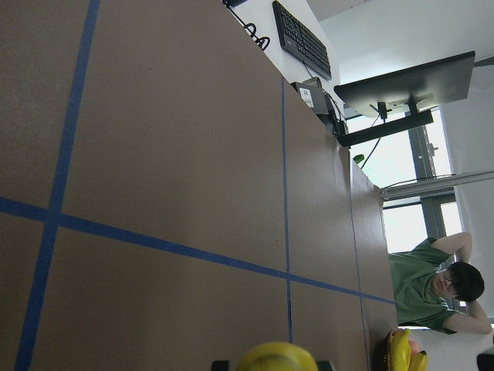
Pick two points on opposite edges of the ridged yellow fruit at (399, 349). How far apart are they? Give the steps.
Physical size ≈ 5.2 cm
Edge pixels: (390, 349), (411, 349)
Size in pixels = 411 - 390 = 21 px
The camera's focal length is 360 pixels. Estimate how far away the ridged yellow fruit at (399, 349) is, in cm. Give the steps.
Depth = focal length · physical size / size in pixels = 360 · 5.2 / 21 = 89.1 cm
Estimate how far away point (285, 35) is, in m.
1.049
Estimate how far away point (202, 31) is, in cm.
49.6
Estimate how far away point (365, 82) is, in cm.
90.3
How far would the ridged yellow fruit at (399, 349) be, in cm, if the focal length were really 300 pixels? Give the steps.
Depth = focal length · physical size / size in pixels = 300 · 5.2 / 21 = 74.3 cm
